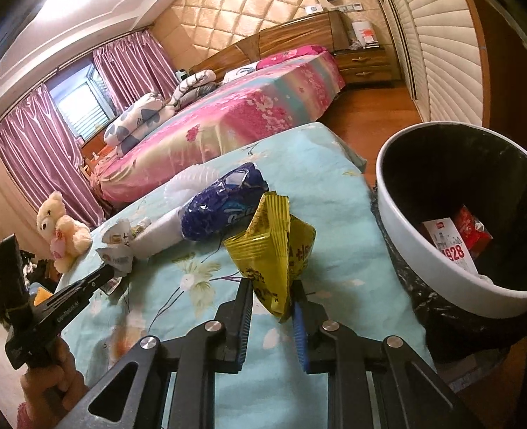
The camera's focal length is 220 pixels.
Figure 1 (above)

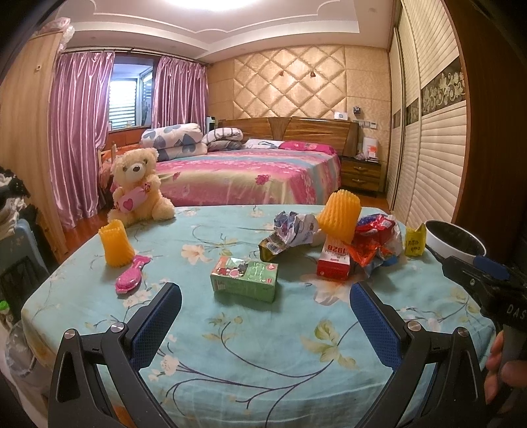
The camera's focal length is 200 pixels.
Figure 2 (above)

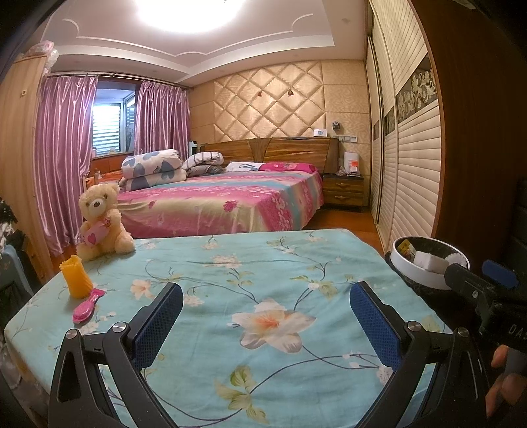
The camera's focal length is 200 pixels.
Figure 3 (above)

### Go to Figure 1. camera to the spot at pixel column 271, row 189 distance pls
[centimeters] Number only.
21.4

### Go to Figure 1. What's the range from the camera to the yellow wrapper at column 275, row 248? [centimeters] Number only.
9.9

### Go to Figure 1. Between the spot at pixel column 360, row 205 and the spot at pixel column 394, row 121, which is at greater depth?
spot at pixel column 394, row 121

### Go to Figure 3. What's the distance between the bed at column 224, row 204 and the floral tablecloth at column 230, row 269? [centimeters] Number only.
56.3

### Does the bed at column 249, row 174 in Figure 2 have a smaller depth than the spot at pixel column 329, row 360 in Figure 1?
no

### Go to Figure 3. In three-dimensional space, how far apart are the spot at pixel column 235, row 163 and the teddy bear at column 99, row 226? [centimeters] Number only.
215.4

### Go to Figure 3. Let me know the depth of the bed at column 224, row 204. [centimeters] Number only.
91.8

